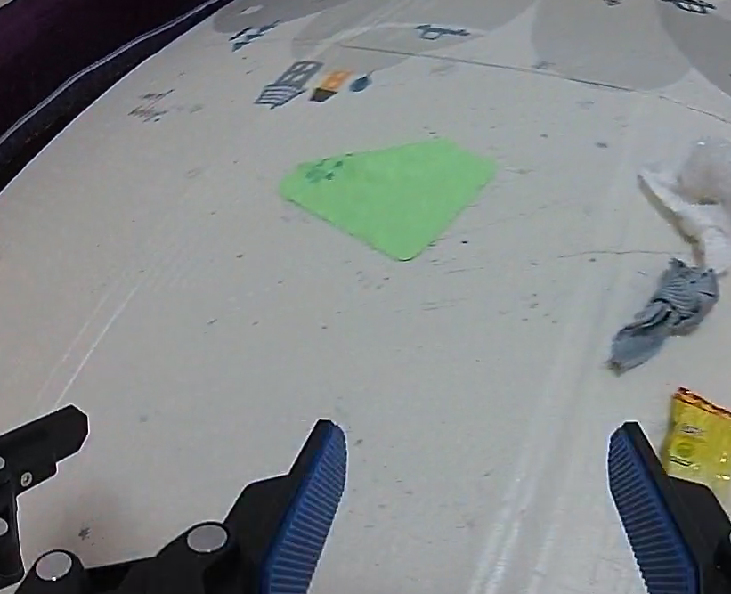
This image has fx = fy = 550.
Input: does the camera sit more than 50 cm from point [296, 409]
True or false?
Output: false
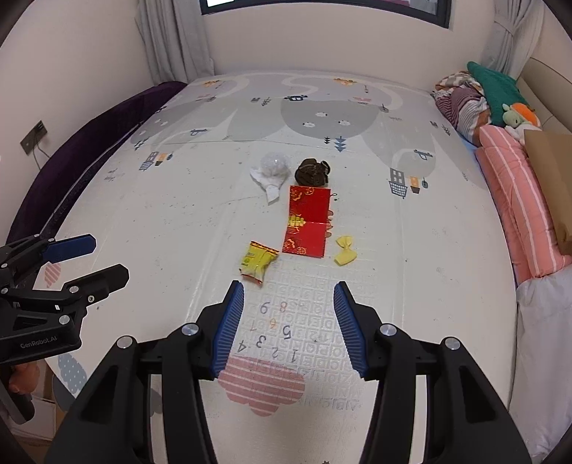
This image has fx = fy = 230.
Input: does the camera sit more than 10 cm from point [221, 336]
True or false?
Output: false
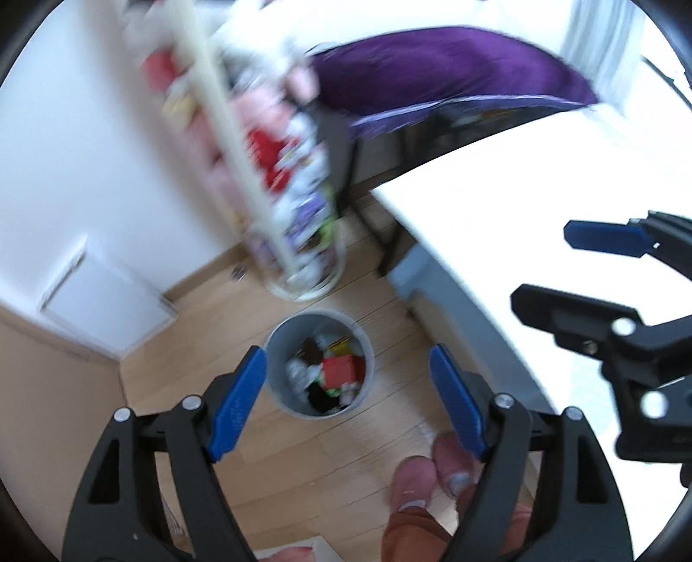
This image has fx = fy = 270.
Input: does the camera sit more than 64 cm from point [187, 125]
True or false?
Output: false
